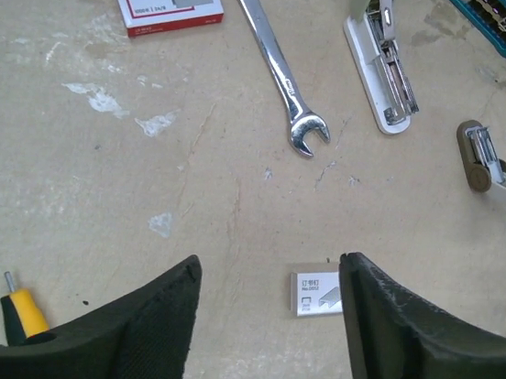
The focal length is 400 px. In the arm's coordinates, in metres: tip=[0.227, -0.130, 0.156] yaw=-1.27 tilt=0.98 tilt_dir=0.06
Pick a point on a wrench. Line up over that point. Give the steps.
Wrench: at (303, 122)
Spot straight below the gripper: (219, 249)
Gap right in the picture ~ 0.061 m
Gap up in the picture ~ 0.097 m
Picture right, in the arm's axes = (cos(yaw), sin(yaw)) = (cos(-1.27), sin(-1.27)) = (0.296, -0.955)
Picture up, in the arm's axes = (-sin(yaw), cos(yaw)) = (0.955, 0.296)
Move = gap right * picture right + gap up * picture up = 0.061 * (0.296, -0.955) + 0.097 * (0.955, 0.296) = (0.111, -0.030) m
New position = tip + move = (0.227, -0.130) + (0.111, -0.030) = (0.338, -0.160) m
Distance to move = sqrt(0.111**2 + (-0.030)**2) = 0.115 m
Lined up before moving (within 0.02 m)? 0.115 >= 0.02, so no
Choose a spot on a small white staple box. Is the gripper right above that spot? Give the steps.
Small white staple box: at (169, 1)
Spot straight below the gripper: (219, 249)
Gap right in the picture ~ -0.042 m
Gap up in the picture ~ 0.170 m
Picture right, in the arm's axes = (cos(yaw), sin(yaw)) = (cos(-1.27), sin(-1.27)) = (0.296, -0.955)
Picture up, in the arm's axes = (-sin(yaw), cos(yaw)) = (0.955, 0.296)
Move = gap right * picture right + gap up * picture up = -0.042 * (0.296, -0.955) + 0.170 * (0.955, 0.296) = (0.150, 0.090) m
New position = tip + move = (0.227, -0.130) + (0.150, 0.090) = (0.377, -0.040) m
Distance to move = sqrt(0.150**2 + 0.090**2) = 0.175 m
Lined up (within 0.02 m)? 0.175 >= 0.02, so no
